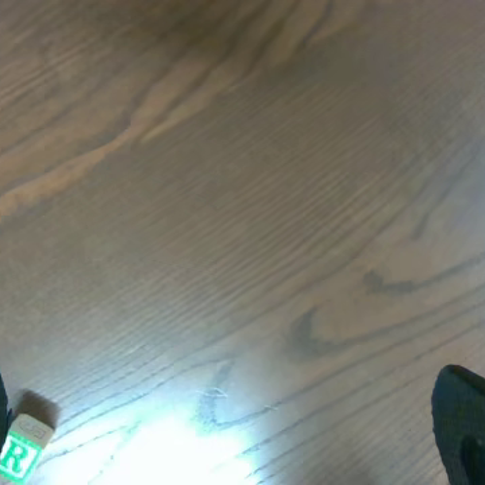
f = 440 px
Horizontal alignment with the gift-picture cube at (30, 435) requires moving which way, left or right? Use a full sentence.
To reach the gift-picture cube at (30, 435), the hand has to go left.

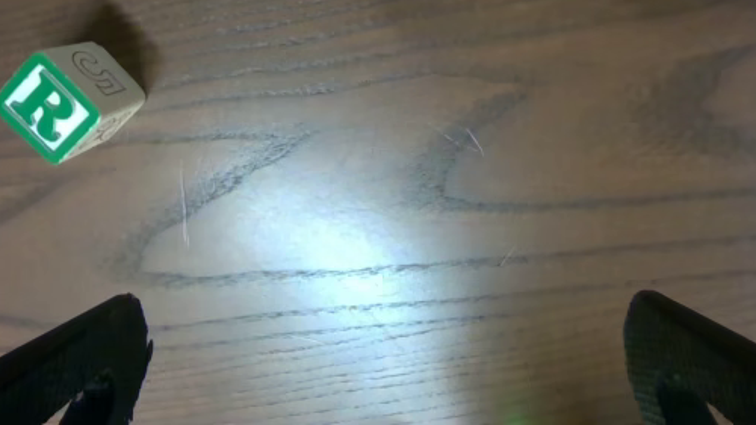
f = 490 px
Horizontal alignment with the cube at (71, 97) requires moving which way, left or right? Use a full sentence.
To reach the cube at (71, 97), the hand has to go left.

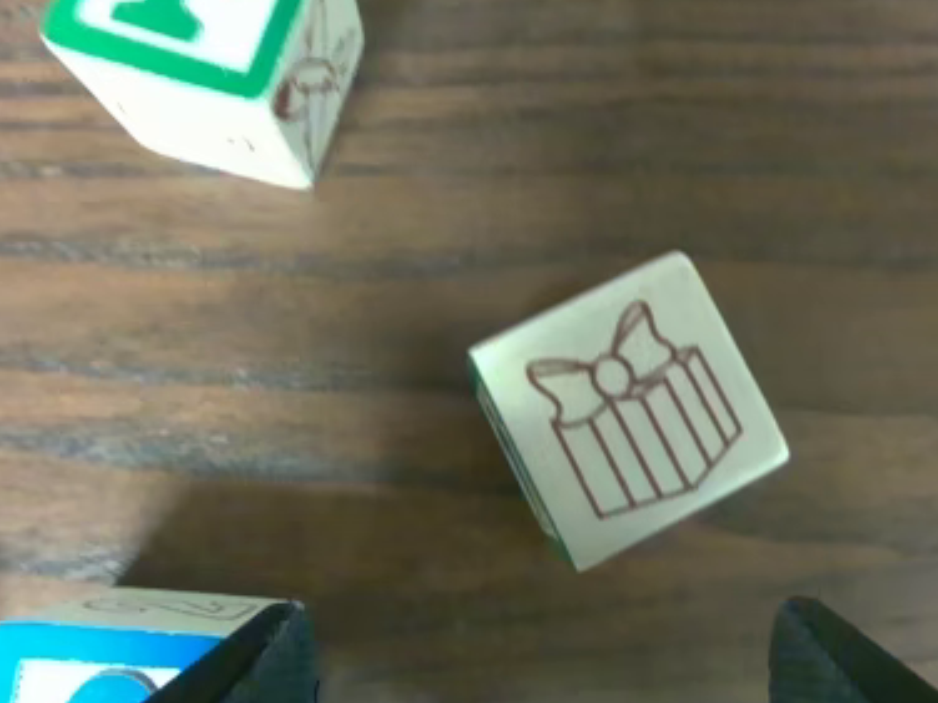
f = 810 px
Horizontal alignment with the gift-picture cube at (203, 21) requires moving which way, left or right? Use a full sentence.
To reach the gift-picture cube at (203, 21), the hand has to go left.

